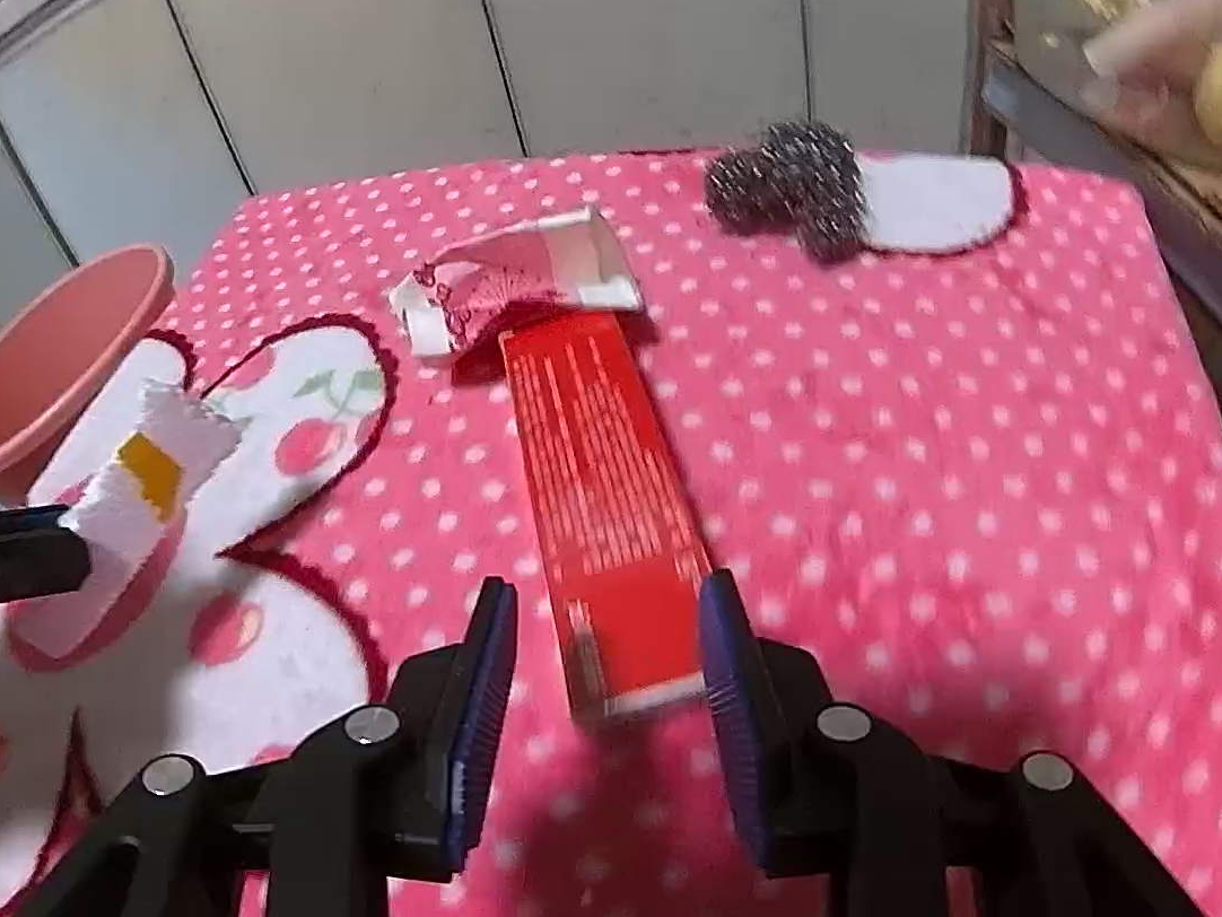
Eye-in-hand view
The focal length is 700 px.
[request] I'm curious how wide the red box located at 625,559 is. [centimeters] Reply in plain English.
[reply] The red box located at 625,559 is approximately 4.0 centimetres in width.
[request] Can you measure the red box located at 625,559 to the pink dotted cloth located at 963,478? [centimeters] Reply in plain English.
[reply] The Euclidean distance from the red box located at 625,559 to the pink dotted cloth located at 963,478 measures 10.9 centimetres.
